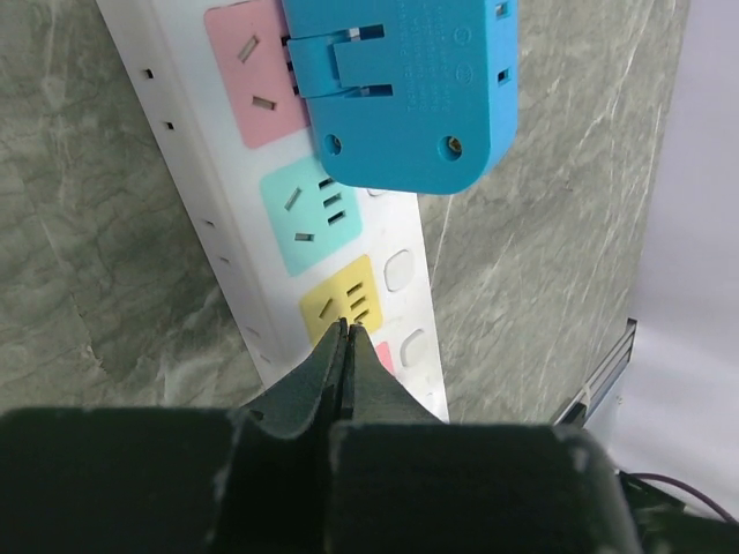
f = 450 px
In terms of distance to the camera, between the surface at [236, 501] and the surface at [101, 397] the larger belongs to the surface at [101, 397].
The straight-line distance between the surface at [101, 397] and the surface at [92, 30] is 4.1 inches.
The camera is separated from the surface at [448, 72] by 3.7 inches.
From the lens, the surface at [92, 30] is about 4.5 inches away.
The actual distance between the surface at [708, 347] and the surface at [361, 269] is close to 25.3 inches.
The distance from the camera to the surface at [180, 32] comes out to 4.0 inches.
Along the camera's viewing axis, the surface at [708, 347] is 23.7 inches out.
